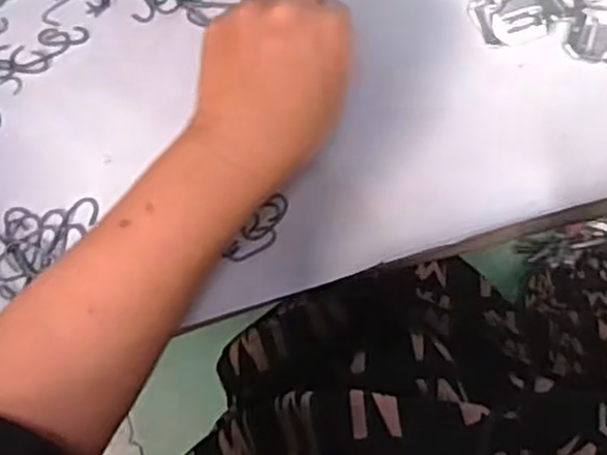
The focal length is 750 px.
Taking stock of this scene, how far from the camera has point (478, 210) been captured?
41.8 centimetres

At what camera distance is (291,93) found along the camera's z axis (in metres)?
0.34

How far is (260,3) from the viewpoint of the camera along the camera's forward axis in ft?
1.16

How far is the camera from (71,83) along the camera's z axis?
464 millimetres

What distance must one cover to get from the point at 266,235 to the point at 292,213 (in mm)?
20

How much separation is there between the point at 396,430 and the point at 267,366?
0.422 ft

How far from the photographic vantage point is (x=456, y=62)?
423mm

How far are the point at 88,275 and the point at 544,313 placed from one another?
396 millimetres

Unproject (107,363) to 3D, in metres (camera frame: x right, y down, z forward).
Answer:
(-0.089, 0.061, 0.349)

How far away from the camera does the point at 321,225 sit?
433 millimetres

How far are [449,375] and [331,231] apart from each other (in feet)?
0.34

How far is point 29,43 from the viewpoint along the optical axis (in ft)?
1.53

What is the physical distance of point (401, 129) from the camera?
426 mm

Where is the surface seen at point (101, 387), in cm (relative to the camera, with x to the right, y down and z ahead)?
(-9.3, 7.3, 35.4)

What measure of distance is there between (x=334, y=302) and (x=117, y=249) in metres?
0.19

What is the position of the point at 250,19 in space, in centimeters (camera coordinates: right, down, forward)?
(-2.5, -9.9, 35.1)

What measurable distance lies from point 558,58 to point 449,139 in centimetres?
7.6

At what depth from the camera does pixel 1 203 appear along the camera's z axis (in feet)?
1.53
